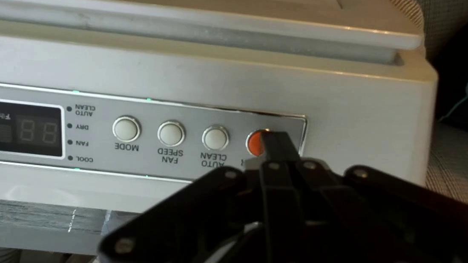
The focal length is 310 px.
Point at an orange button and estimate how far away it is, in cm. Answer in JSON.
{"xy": [254, 142], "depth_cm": 18.1}
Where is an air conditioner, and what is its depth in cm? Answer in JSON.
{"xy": [184, 80], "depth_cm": 17.2}
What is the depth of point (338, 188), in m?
0.104
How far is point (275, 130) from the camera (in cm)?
18.0
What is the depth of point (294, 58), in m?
0.177
